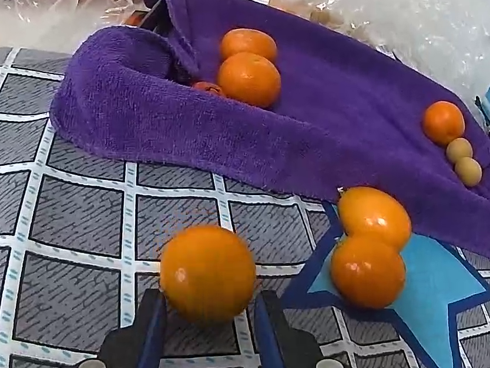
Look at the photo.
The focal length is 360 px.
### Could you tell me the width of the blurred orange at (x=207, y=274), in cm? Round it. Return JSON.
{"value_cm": 3}

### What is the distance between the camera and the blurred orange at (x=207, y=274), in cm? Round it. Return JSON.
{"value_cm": 11}

